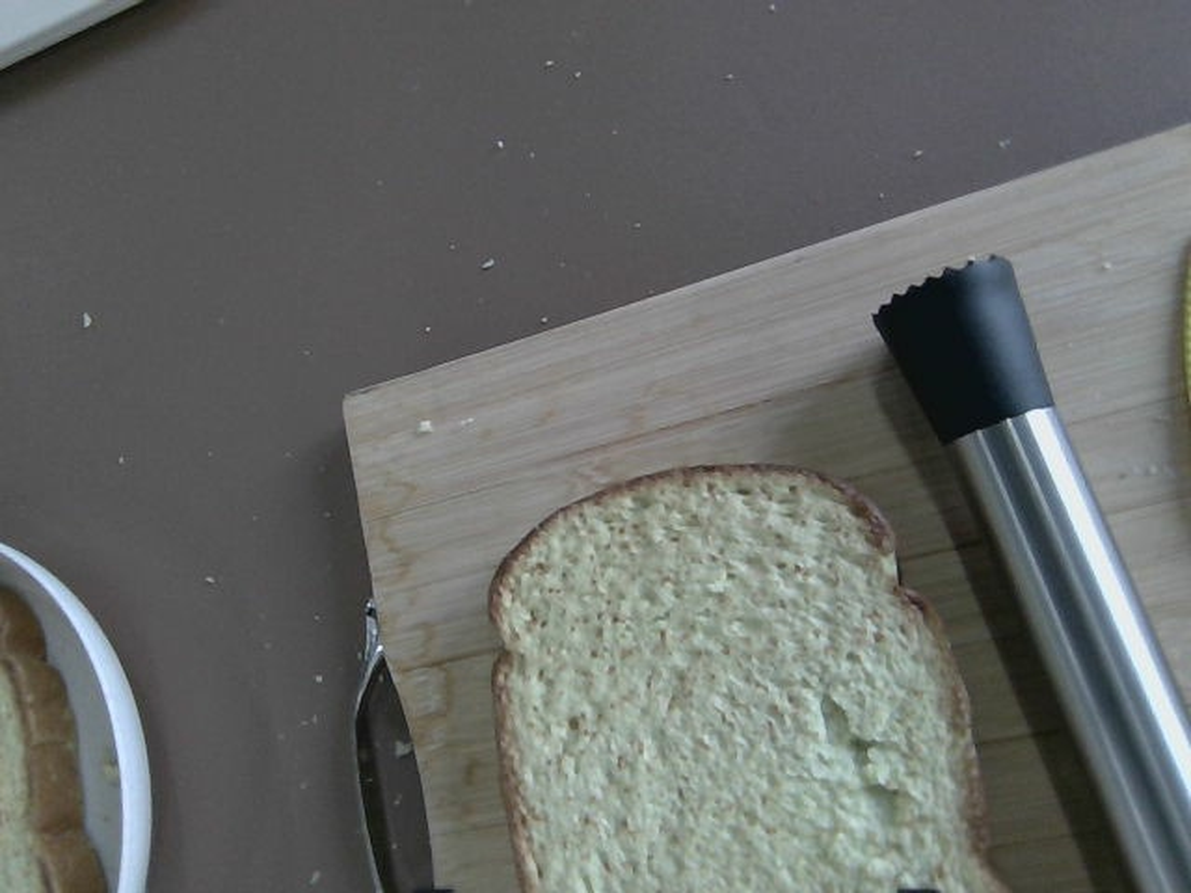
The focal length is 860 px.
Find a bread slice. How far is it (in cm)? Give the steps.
Pixel: (734, 706)
Endpoints: (494, 679), (959, 679)
Size in pixels = 959 - 494 = 465 px
True size ≈ 11.1 cm
Depth = focal length · true size / size in pixels = 860 · 11.1 / 465 = 20.5 cm
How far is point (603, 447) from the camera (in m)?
0.241
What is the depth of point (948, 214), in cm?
22.4
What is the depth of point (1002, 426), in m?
0.188
